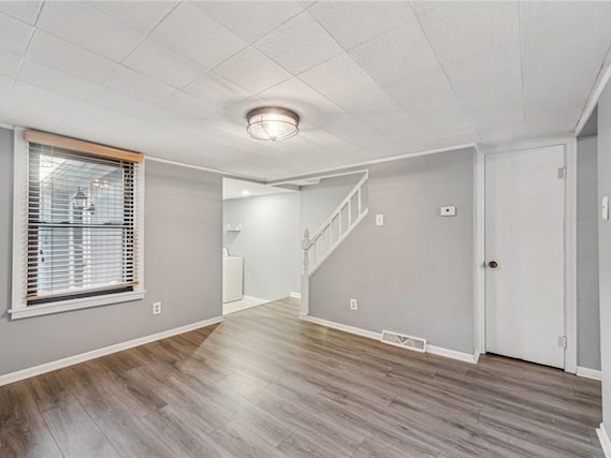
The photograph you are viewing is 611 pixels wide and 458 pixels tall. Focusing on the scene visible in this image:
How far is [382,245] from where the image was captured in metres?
3.58

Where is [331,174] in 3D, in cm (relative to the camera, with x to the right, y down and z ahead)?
(35, -77, 408)

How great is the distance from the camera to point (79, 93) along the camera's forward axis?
5.99 feet

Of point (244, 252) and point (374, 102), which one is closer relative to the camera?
point (374, 102)

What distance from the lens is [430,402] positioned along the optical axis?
2278 millimetres

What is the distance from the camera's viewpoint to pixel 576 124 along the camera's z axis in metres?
2.55

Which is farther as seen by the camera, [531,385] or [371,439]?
[531,385]

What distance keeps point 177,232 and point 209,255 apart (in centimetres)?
58

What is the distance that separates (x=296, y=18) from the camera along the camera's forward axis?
48.3 inches

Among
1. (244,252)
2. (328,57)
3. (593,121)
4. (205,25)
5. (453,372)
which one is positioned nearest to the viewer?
(205,25)

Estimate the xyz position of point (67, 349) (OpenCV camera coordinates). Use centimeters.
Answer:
(-231, 116, 270)

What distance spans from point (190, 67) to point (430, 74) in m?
1.34

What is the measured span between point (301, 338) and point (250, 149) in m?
2.31

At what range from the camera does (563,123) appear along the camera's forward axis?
2515 mm

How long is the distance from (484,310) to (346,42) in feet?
10.0

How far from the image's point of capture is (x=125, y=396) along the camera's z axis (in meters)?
2.23

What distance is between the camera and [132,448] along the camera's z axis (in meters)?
1.71

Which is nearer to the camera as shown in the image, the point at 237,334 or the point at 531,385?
the point at 531,385

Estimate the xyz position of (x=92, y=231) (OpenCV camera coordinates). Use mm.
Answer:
(-2226, 21, 2927)

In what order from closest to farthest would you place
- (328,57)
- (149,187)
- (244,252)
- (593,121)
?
(328,57)
(593,121)
(149,187)
(244,252)

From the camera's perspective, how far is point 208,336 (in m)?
3.55

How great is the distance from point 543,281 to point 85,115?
4.31 m

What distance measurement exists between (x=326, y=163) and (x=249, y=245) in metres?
3.47
